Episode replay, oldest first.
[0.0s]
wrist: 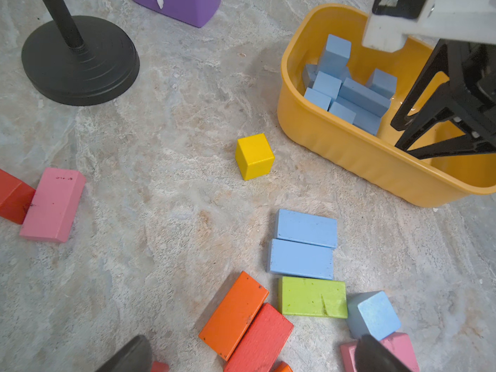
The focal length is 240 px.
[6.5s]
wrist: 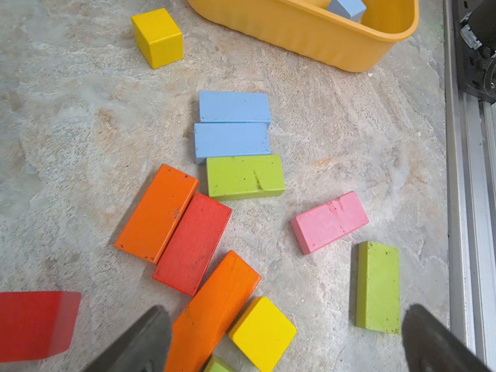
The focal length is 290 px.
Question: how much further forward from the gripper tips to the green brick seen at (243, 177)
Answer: 123 mm

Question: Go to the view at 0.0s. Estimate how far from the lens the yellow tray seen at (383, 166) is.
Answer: 228 mm

